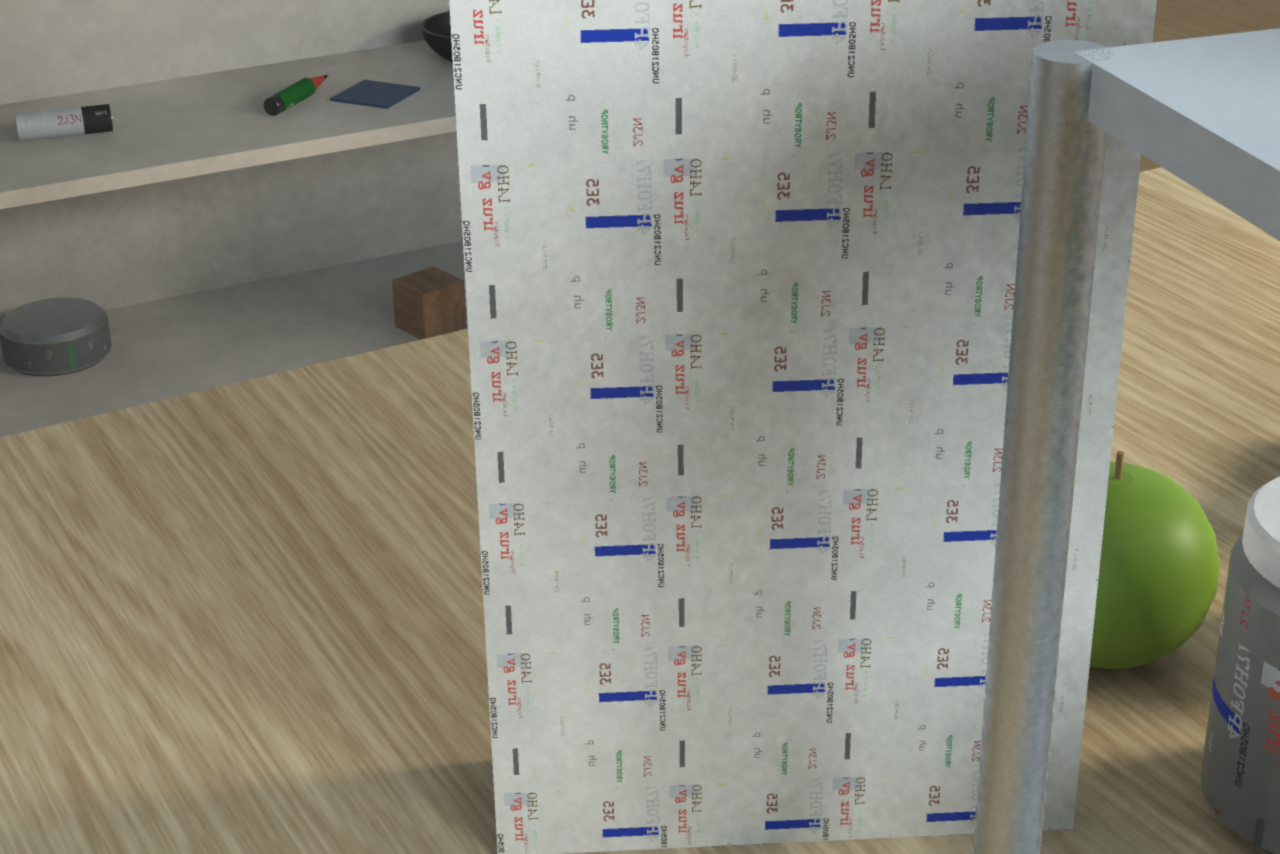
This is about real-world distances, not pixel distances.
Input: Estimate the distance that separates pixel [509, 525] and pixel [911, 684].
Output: 0.139 meters
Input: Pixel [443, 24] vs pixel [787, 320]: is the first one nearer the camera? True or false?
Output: False
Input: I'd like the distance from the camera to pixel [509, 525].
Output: 0.617 meters
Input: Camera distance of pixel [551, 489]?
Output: 0.612 meters
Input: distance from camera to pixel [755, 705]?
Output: 0.651 meters
